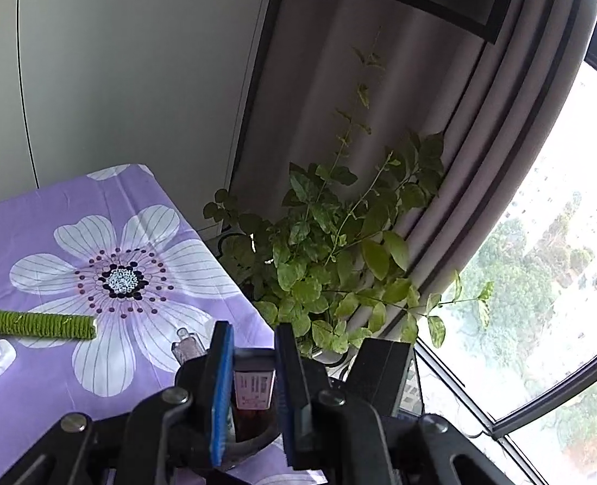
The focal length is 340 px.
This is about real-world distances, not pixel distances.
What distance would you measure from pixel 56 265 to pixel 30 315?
8.5 cm

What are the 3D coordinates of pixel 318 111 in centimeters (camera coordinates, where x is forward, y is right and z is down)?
(73.1, 5.1, -30.2)

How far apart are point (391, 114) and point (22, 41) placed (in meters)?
0.696

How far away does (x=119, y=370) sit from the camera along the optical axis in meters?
0.251

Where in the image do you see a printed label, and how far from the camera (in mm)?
(254, 388), 114 mm

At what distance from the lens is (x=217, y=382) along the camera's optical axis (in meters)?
0.079

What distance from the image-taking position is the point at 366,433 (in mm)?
63

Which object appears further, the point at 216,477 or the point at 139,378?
the point at 139,378

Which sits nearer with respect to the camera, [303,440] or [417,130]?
[303,440]

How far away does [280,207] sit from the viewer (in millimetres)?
938

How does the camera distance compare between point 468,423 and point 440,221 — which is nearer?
point 440,221

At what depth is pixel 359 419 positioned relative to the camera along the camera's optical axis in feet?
0.224

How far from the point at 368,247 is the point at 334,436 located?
57.2 cm

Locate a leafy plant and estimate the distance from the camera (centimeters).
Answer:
(338, 263), 62.7 centimeters

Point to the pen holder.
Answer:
(192,377)

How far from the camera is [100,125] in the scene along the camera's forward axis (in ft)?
1.851

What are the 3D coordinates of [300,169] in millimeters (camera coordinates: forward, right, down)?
(647, 5, -143)

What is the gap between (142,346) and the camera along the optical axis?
0.275 metres

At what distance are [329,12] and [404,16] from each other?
18.9cm

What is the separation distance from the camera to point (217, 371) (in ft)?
0.274
